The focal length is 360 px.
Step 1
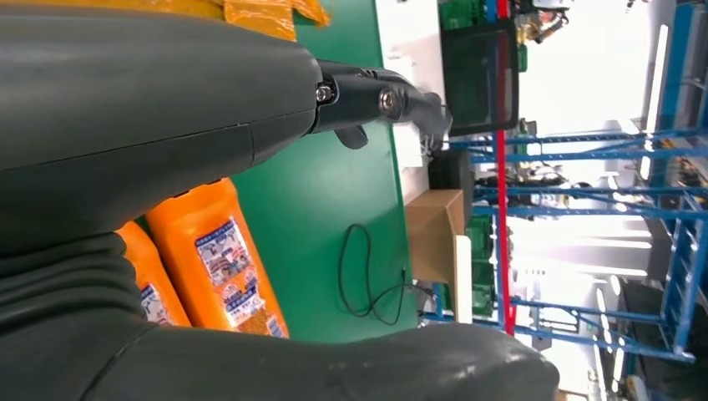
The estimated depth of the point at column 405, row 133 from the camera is 89.6 centimetres.
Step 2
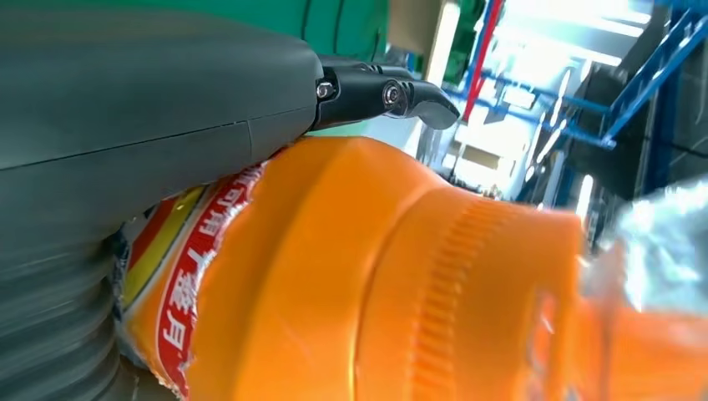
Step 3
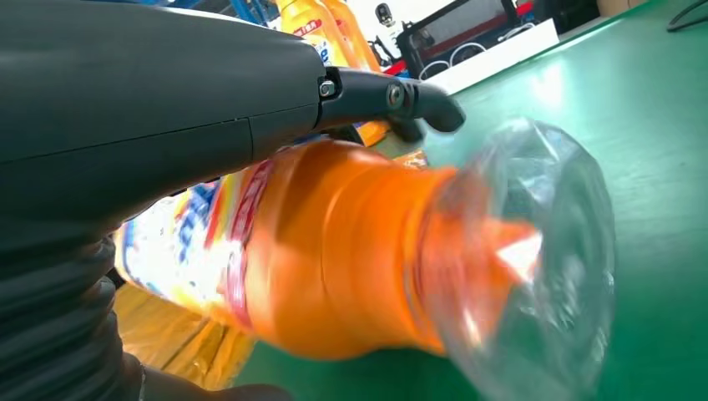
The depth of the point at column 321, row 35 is 55.5 centimetres.
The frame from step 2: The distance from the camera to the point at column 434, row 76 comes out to 69.3 centimetres.
